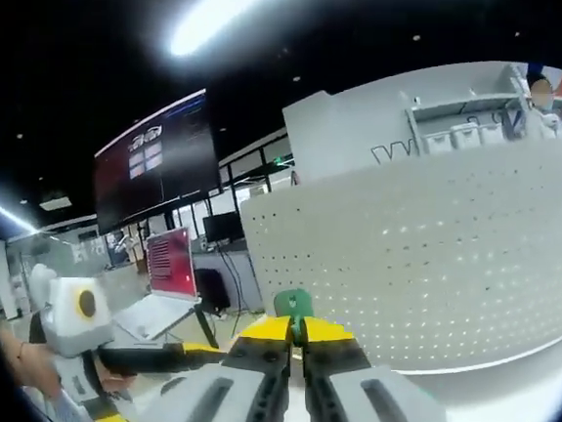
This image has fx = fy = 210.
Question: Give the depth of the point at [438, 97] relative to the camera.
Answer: I'd say 178.6 centimeters.

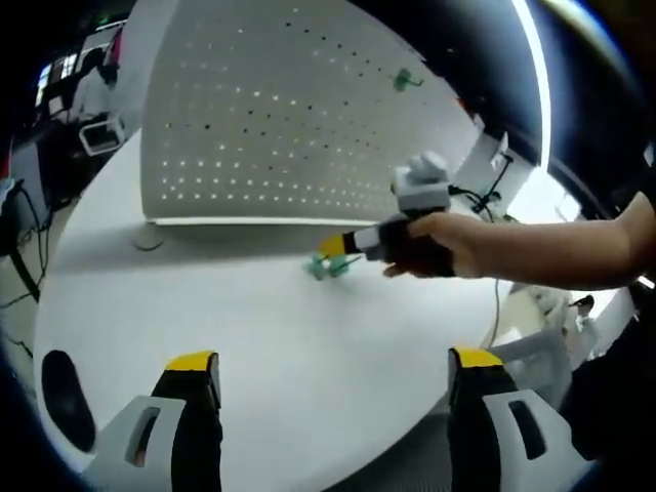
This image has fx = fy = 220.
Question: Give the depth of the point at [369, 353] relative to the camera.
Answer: I'd say 25.7 centimeters.

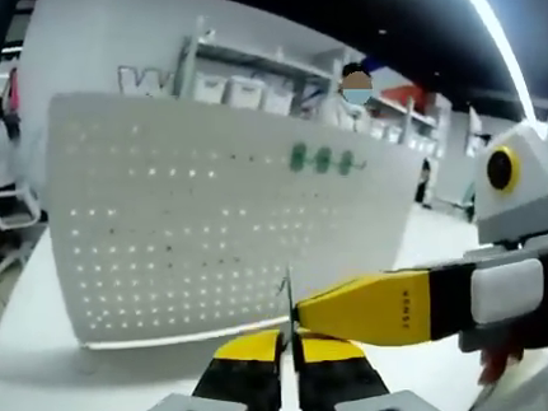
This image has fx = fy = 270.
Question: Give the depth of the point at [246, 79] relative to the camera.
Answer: I'd say 215.4 centimeters.

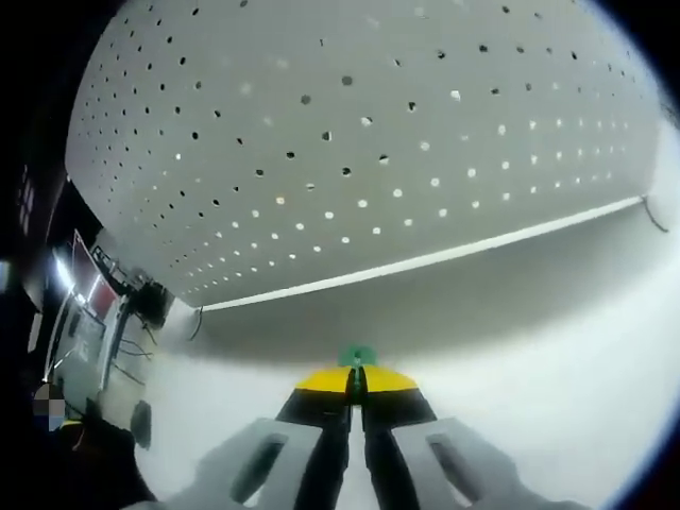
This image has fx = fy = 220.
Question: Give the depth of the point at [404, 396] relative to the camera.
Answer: I'd say 7.5 centimeters.

